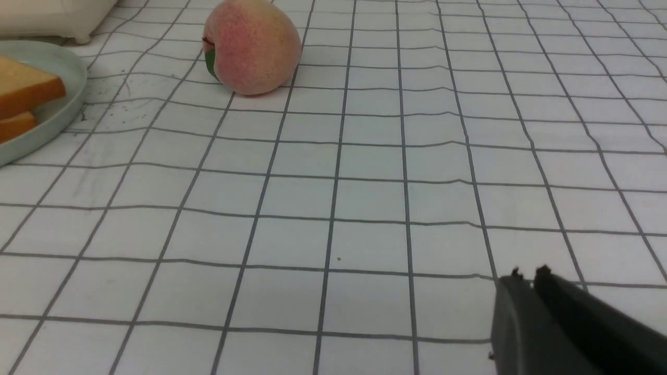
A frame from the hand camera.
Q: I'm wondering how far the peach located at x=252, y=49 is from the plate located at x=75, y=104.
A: Approximately 0.147 m
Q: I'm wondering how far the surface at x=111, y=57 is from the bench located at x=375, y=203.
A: Approximately 0.313 m
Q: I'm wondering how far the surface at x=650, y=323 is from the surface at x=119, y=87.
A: Approximately 0.423 m
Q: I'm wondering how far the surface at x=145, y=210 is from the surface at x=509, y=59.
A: Approximately 0.352 m
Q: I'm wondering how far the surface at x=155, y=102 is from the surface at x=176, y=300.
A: Approximately 0.203 m
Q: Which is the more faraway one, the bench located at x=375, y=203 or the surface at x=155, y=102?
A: The surface at x=155, y=102
